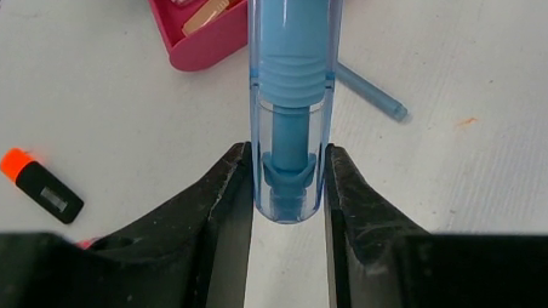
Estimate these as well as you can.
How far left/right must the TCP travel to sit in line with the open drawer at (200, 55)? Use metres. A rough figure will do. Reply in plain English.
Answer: Taken left-right from the claw, the open drawer at (200, 55) is located 0.09 metres to the left.
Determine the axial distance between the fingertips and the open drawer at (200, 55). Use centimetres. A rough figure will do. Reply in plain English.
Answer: The fingertips would come level with the open drawer at (200, 55) after a forward move of 21 centimetres.
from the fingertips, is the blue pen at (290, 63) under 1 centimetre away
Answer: No.
